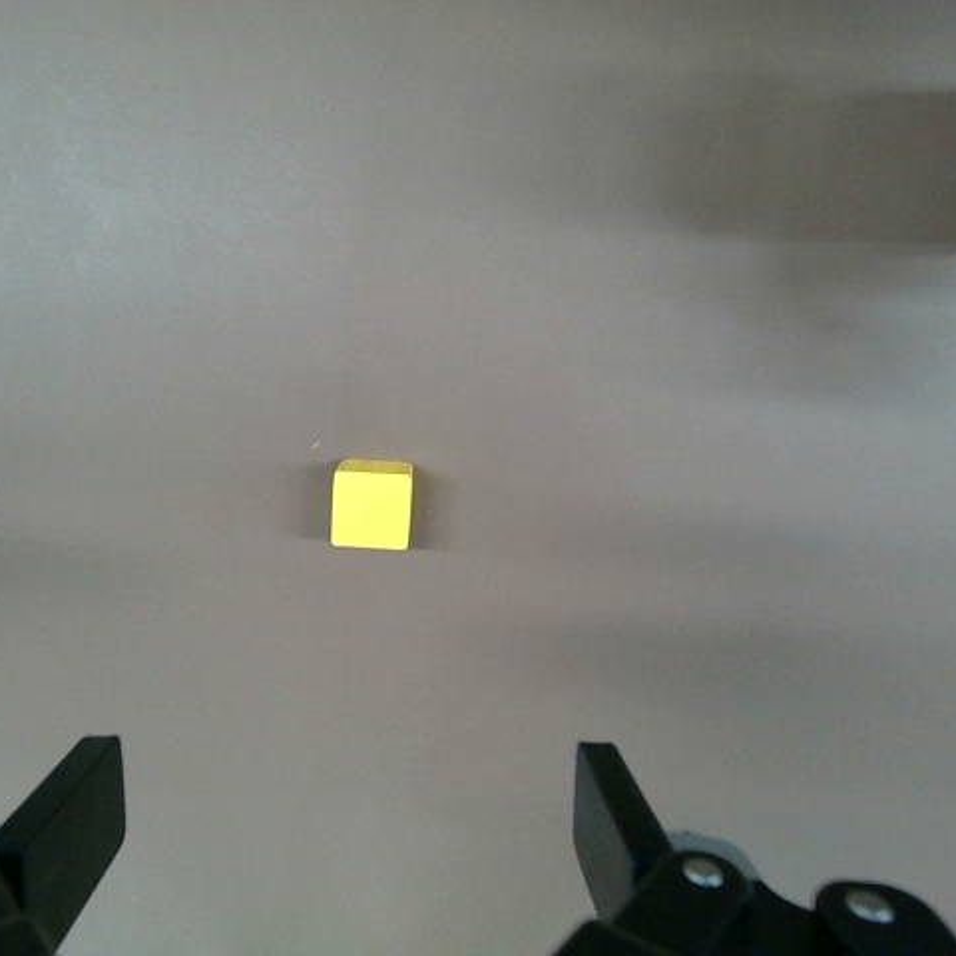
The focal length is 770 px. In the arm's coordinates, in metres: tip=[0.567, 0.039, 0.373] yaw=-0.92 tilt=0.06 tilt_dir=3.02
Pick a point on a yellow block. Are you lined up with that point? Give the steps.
Yellow block: pixel (369, 488)
Where the gripper would land: (407, 493)
Error right in the image ≈ -0.024 m
Error up in the image ≈ 0.003 m
Image right, in the arm's axes = (cos(yaw), sin(yaw)) = (cos(-0.92), sin(-0.92)) = (0.606, -0.796)
Image up, in the arm's axes = (-sin(yaw), cos(yaw)) = (0.796, 0.606)
Move = error right · image right + error up · image up = -0.024 · (0.606, -0.796) + 0.003 · (0.796, 0.606) = (-0.012, 0.021) m
New position = tip + move = (0.567, 0.039) + (-0.012, 0.021) = (0.555, 0.060) m
Length of the move = √((-0.012)² + 0.021²) = 0.024 m
Lined up (within 0.02 m)? 0.024 ≥ 0.02, so no
